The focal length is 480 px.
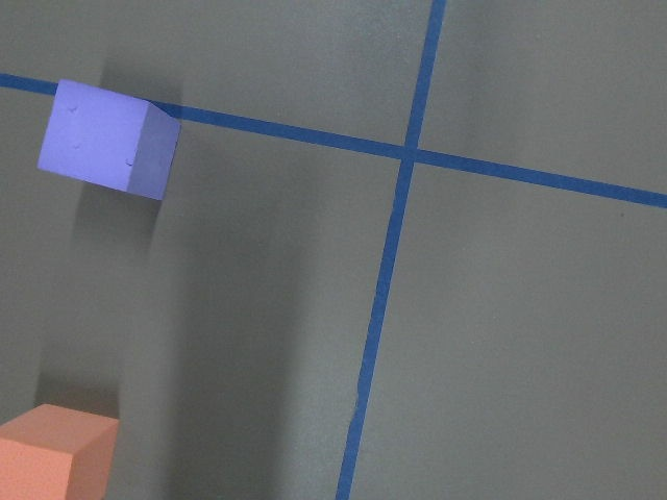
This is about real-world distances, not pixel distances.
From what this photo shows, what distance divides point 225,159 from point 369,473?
261 mm

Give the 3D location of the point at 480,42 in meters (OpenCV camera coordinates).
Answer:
(0.110, -0.155, 0.360)

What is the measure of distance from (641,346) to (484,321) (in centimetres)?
11.8

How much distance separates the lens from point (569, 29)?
0.359m

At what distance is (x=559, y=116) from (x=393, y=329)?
0.664 ft

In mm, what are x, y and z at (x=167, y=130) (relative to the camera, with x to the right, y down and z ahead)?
(-119, -84, 344)

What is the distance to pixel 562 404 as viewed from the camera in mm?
359

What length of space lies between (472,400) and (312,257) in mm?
161

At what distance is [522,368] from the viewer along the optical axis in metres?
0.359

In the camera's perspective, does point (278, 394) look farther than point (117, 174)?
Yes

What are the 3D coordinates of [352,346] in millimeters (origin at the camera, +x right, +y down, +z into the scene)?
(14, 74, 363)

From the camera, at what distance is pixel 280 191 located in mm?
364

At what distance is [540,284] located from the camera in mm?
359

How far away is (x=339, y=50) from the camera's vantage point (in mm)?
363

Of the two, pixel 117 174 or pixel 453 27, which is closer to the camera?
pixel 117 174

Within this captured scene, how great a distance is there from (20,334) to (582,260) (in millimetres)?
431

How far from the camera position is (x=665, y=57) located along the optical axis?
0.357 metres

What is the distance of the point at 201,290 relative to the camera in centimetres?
36.5

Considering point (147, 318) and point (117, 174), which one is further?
point (147, 318)

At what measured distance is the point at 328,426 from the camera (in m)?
0.363

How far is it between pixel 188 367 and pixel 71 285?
0.109 m
